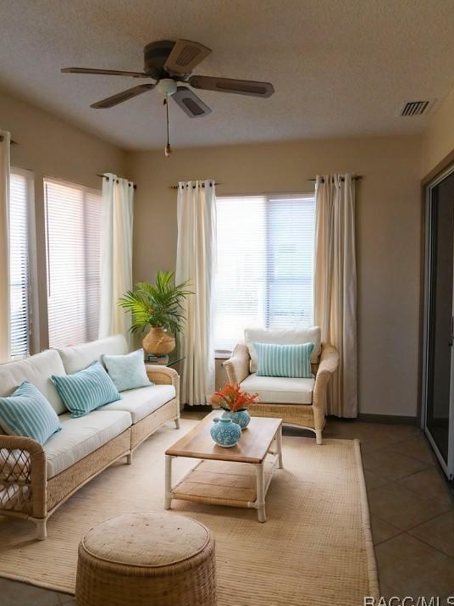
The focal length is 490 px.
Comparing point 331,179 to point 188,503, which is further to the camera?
point 331,179

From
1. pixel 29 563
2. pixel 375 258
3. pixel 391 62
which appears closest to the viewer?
pixel 29 563

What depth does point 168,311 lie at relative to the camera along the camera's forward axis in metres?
4.96

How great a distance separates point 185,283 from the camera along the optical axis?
17.1 feet

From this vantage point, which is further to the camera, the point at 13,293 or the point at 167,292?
the point at 167,292

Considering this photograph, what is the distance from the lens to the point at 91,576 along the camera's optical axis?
1.97 m

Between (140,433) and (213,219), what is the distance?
237 cm

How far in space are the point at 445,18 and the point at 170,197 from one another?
3.41m

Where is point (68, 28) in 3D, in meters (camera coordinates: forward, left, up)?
(2.60, 0.85, 1.47)

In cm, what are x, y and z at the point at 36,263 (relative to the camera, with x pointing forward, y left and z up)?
(399, 155, 33)

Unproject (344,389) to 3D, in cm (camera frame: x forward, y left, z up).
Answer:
(487, -118, -87)

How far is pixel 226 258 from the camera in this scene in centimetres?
530

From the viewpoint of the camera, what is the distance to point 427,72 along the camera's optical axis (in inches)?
123

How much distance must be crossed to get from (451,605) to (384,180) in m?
3.69

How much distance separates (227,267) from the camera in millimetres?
5309

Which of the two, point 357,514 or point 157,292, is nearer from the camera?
point 357,514

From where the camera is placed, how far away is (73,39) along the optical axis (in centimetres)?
272

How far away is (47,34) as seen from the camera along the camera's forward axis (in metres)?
2.66

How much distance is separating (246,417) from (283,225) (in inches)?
94.5

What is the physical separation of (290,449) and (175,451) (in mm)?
1407

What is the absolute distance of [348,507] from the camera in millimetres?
3104

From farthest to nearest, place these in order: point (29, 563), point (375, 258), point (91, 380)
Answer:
point (375, 258) > point (91, 380) > point (29, 563)

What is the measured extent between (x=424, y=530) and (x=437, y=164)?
2.68 m
